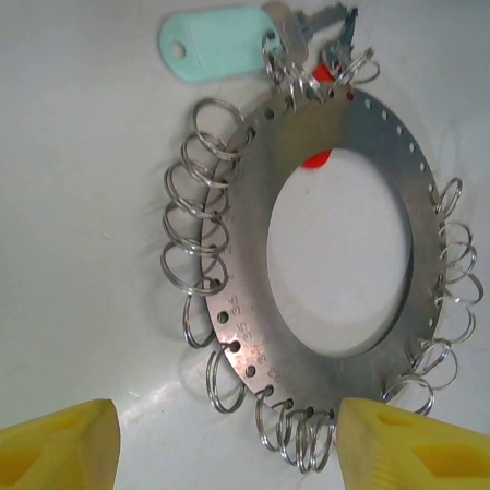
If a laser dot intended for the mint tag at 210,44 fell on the keys at 293,36, would the dot be off to the left or right of where it should be?
right
If a scanner swept across the photo starting from its left edge, which would it reach first, the mint tag at 210,44 or the keys at 293,36?
the mint tag
